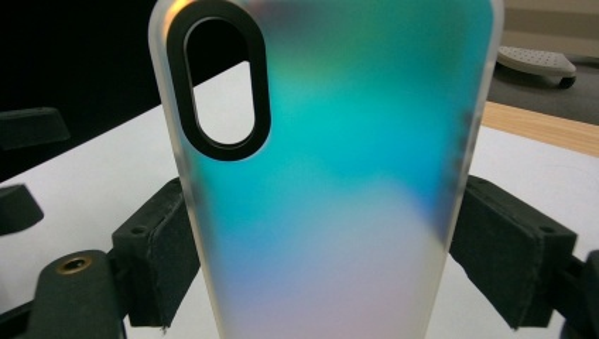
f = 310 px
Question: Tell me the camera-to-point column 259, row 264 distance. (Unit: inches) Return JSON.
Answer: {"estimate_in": 3}

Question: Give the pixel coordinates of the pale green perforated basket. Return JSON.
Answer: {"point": null}

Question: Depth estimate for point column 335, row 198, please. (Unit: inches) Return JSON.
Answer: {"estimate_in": 3}

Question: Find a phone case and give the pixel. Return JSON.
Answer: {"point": [325, 175]}

